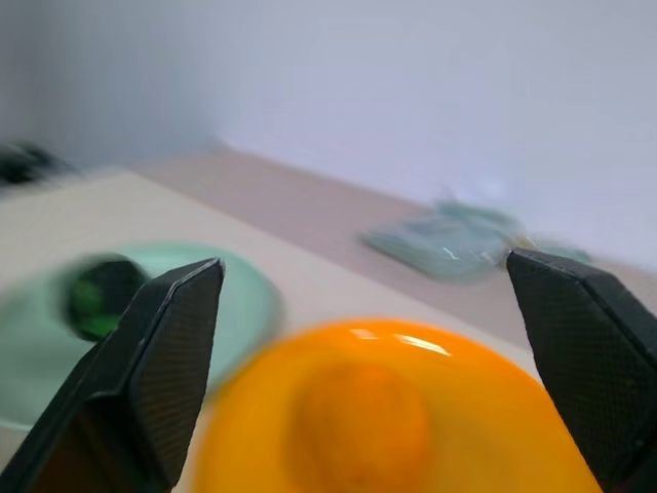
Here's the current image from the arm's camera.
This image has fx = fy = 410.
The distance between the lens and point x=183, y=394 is 7 centimeters.
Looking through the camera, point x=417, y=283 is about 37 centimeters away.
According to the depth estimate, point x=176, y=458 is 7 centimeters from the camera.
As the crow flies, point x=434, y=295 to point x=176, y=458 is 31 centimeters.
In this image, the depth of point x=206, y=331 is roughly 9 centimeters.
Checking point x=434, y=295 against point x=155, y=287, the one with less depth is point x=155, y=287.
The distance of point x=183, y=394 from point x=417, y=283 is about 32 centimeters.
